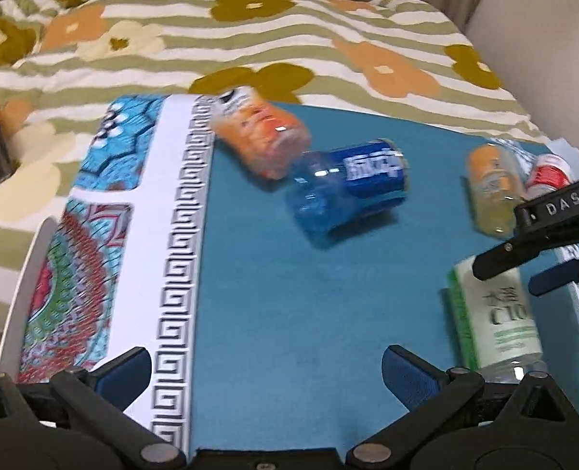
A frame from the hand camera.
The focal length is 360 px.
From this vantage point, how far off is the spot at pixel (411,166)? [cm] 36.8 cm
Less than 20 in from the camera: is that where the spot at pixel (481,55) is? no
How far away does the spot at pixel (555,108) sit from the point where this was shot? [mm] 861 mm
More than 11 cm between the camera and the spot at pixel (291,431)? yes
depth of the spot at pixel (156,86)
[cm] 69.7 cm
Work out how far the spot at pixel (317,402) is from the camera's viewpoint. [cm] 22.4 cm
